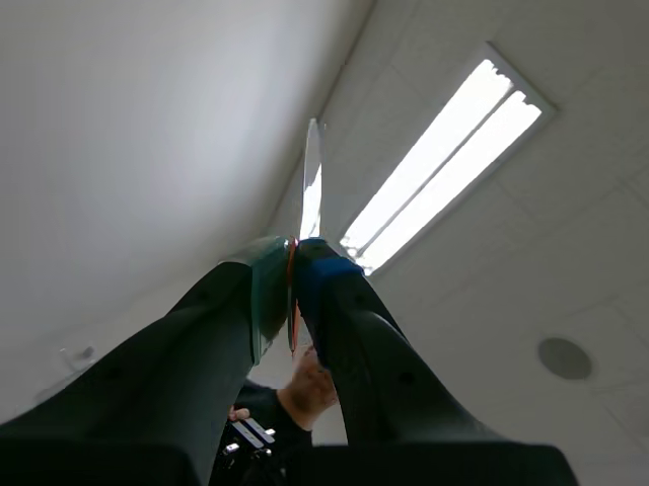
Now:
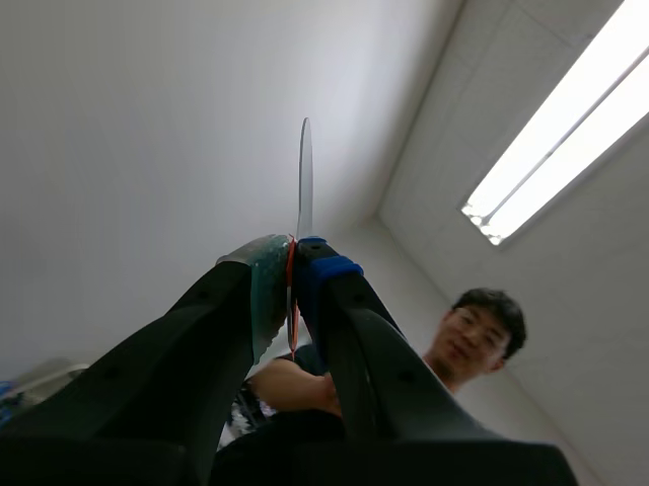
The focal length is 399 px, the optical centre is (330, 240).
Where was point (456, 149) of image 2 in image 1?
[336, 184]
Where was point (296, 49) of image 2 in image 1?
[182, 65]
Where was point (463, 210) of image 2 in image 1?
[341, 241]
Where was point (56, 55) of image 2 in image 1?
out of view
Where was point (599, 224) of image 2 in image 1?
[450, 262]
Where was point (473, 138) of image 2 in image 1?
[351, 176]
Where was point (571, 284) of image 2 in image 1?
[428, 314]
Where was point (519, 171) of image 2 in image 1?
[389, 210]
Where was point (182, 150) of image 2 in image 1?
[42, 147]
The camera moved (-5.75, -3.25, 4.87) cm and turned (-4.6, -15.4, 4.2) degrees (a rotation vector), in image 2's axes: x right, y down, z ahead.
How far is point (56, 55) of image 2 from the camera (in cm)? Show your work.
Match in image 1: out of view, so can't triangulate
Depth by eye ≈ 77.2 cm
